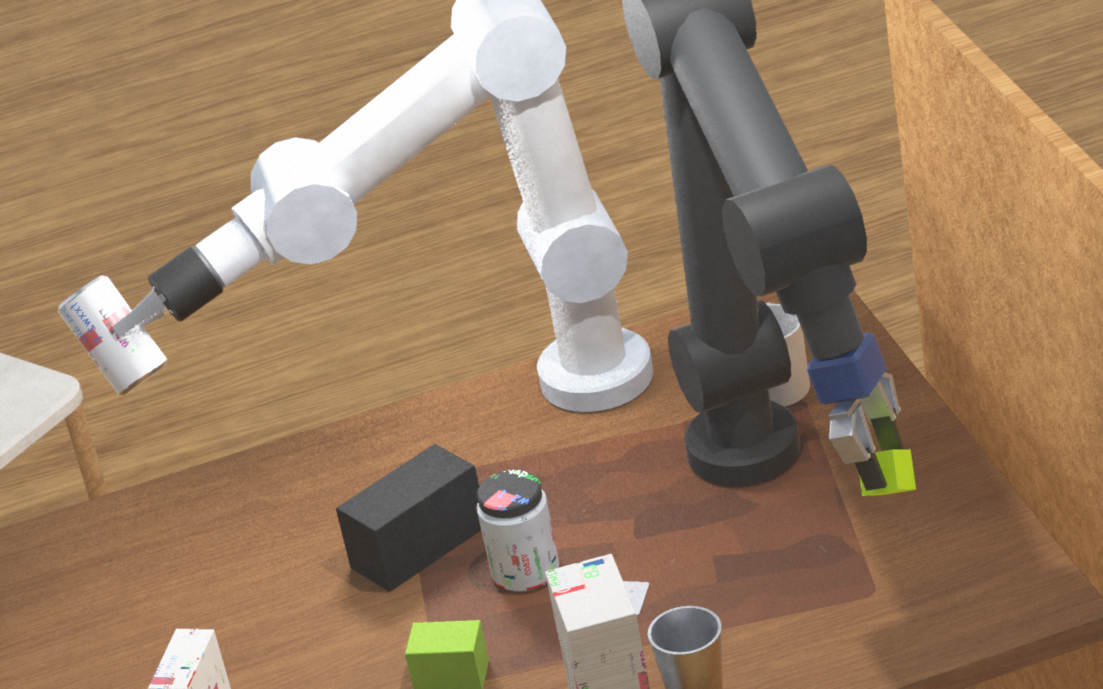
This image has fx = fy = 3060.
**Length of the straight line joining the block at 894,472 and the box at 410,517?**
0.61 metres

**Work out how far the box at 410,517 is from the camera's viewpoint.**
3.30 metres

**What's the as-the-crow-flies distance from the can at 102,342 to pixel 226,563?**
0.28 metres

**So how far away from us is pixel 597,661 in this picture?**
2.98 metres

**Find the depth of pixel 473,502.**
3.36 metres

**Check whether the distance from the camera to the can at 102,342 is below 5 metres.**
yes

